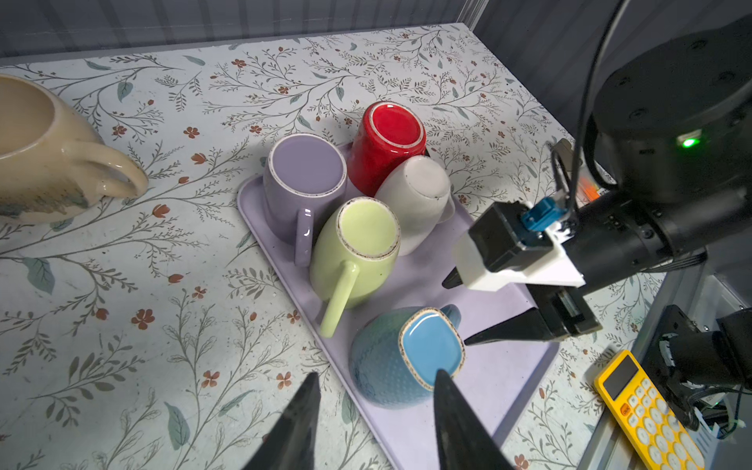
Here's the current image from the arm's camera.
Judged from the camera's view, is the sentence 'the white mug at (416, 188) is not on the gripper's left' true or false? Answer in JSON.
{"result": "true"}

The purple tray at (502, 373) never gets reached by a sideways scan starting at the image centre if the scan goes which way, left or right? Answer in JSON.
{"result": "left"}

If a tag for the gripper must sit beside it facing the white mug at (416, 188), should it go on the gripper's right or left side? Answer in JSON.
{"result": "right"}

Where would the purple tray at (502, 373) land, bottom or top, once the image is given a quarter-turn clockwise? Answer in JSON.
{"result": "bottom"}

